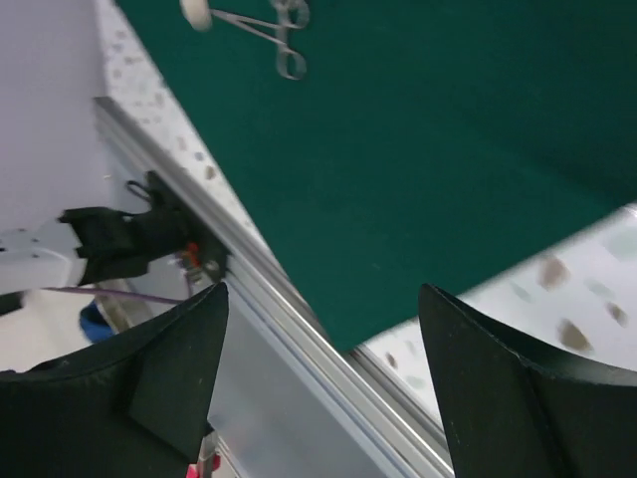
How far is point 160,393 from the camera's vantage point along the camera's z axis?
8.8cm

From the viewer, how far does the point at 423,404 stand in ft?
1.091

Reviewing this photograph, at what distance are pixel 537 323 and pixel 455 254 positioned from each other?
6.3cm

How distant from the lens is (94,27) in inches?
21.79

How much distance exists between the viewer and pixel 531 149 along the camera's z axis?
0.201m

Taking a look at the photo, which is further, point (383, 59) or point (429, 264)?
point (429, 264)

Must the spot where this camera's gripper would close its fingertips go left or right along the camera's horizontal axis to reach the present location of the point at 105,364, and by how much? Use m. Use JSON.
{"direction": "left", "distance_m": 0.040}

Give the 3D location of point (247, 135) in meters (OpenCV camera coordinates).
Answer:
(-0.075, -0.104, 0.373)

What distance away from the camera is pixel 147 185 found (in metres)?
0.578

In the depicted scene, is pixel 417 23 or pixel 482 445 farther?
pixel 417 23

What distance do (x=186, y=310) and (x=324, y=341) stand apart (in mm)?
306

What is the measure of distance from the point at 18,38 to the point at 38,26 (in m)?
0.030

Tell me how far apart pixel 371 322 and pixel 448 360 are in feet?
0.748

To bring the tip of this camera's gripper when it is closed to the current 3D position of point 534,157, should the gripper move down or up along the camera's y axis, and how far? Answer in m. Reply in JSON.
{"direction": "up", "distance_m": 0.063}

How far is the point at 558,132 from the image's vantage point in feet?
0.621

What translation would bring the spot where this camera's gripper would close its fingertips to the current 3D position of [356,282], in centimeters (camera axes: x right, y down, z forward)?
(2.7, 1.4, 18.5)

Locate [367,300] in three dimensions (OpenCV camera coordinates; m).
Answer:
(0.035, 0.047, 0.333)

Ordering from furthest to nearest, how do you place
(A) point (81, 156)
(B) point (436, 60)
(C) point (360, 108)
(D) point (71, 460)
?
(A) point (81, 156) > (C) point (360, 108) > (B) point (436, 60) > (D) point (71, 460)

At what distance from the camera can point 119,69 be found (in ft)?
1.758

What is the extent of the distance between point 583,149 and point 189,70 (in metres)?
0.370

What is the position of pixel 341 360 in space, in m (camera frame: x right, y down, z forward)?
(0.016, 0.116, 0.393)

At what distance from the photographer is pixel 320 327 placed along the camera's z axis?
0.403 m

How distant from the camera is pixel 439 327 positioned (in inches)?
4.83

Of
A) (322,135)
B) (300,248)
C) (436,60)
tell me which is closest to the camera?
(436,60)

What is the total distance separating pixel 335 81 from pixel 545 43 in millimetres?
136

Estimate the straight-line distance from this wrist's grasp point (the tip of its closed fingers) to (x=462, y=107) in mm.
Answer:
141

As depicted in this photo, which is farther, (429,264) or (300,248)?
(300,248)
